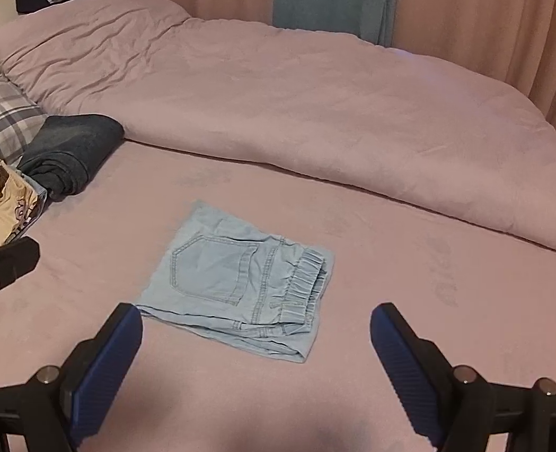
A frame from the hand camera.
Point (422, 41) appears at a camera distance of 100.9 centimetres.
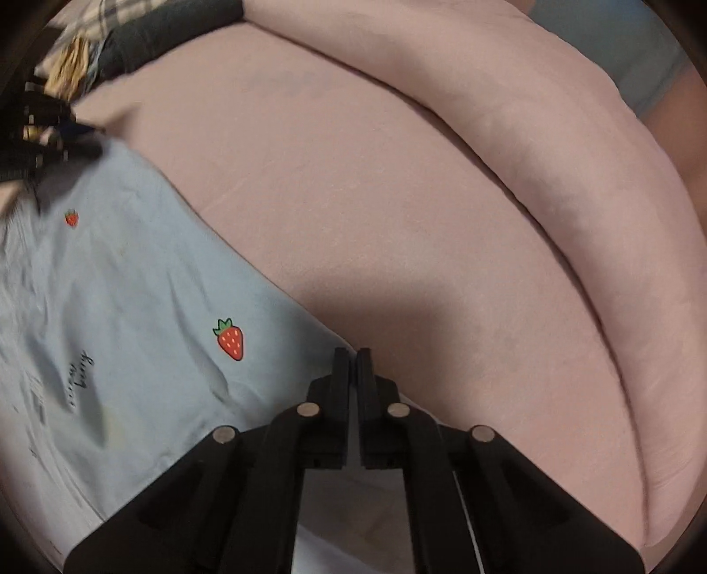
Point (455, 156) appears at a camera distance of 14.9 centimetres.
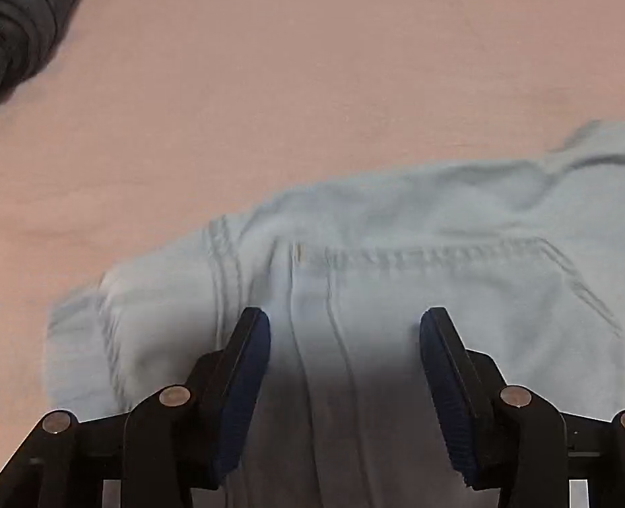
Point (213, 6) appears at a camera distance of 28.0 centimetres.
